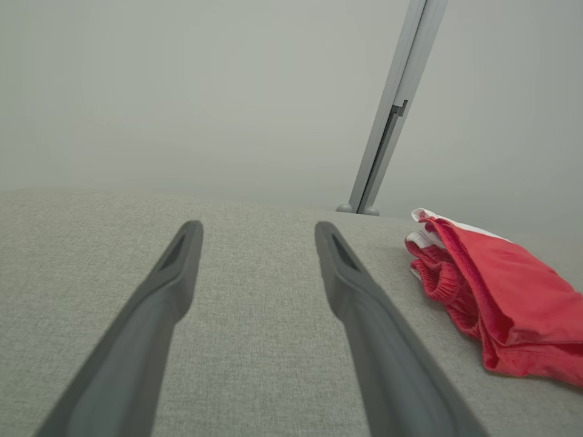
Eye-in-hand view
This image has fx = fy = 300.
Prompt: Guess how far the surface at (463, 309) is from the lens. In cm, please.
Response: Its depth is about 26.8 cm.

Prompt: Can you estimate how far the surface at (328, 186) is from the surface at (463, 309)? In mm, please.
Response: Straight line: 498 mm.

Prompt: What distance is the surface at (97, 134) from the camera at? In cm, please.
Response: About 63.2 cm from the camera.

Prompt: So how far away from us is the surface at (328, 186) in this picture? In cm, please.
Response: Close to 73.6 cm.

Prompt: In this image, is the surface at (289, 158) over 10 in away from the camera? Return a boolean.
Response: True

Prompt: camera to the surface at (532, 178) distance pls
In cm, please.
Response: Somewhere near 75.9 cm.

